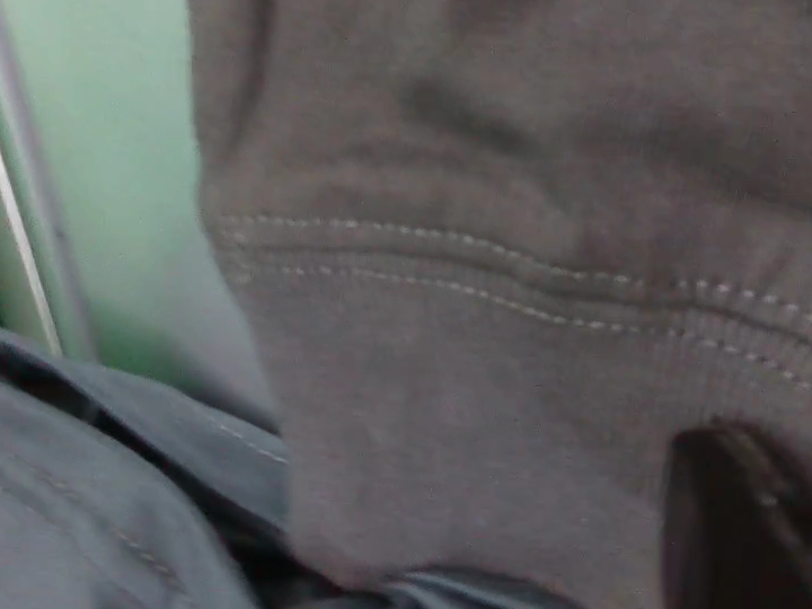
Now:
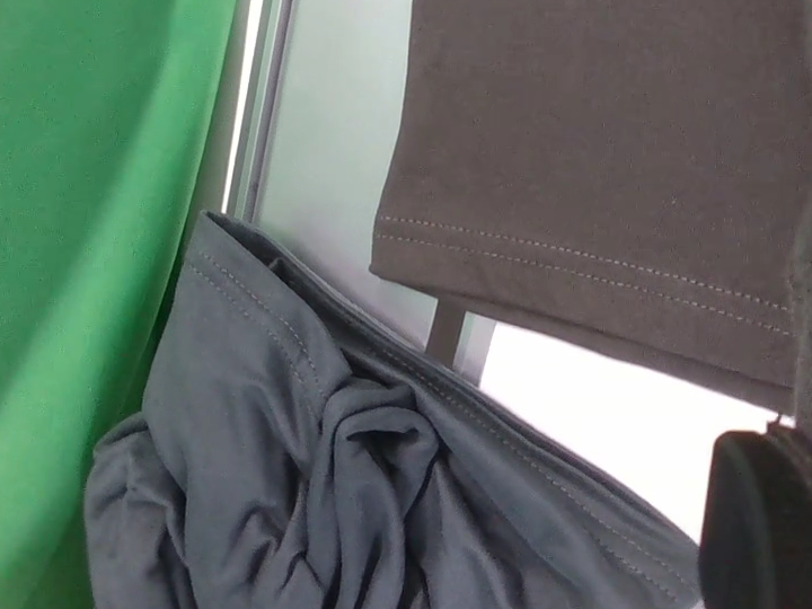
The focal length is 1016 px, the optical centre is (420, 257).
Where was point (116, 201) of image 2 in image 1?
out of view
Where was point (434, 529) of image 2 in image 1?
out of view
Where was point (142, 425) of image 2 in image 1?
out of view
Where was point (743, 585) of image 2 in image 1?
on the gripper
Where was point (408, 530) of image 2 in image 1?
out of view
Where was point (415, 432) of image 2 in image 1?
out of view
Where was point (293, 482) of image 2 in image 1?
out of view
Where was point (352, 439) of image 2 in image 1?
out of view
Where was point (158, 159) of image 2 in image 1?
out of view
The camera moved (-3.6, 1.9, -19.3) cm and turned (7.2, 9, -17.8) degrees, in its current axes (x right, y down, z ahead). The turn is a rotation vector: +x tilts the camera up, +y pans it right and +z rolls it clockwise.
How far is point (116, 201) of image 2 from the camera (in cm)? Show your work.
In image 1: out of view, so can't triangulate
Depth by eye ≈ 34.8 cm
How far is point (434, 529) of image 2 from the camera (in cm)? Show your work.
In image 1: out of view, so can't triangulate
Depth by eye ≈ 33.4 cm
